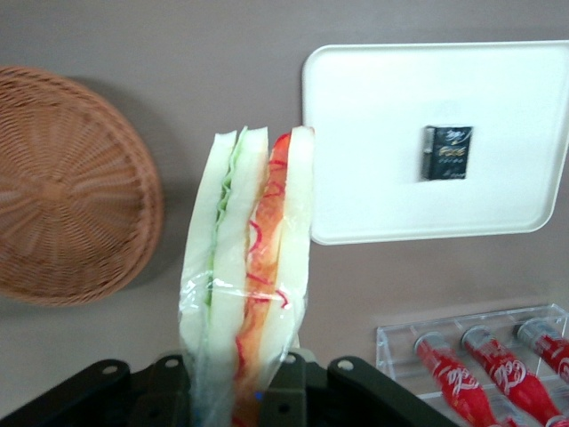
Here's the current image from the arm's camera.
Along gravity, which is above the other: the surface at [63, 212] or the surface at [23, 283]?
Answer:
the surface at [23, 283]
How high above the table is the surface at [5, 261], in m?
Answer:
0.027 m
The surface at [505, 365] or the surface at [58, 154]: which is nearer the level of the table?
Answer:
the surface at [58, 154]
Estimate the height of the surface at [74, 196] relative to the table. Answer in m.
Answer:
0.018 m
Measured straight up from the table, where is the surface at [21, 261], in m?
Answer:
0.022 m
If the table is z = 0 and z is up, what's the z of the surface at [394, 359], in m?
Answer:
0.000 m
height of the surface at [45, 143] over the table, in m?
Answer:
0.017 m
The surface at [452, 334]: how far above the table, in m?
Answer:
0.000 m
